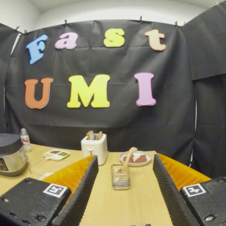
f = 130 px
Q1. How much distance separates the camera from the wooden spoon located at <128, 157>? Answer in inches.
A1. 22.0 in

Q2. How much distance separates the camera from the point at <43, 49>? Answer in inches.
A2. 37.0 in

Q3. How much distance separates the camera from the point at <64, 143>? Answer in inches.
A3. 39.5 in

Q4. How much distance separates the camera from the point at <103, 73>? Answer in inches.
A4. 40.6 in

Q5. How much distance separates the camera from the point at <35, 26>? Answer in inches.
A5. 34.5 in

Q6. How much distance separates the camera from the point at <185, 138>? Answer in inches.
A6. 38.0 in

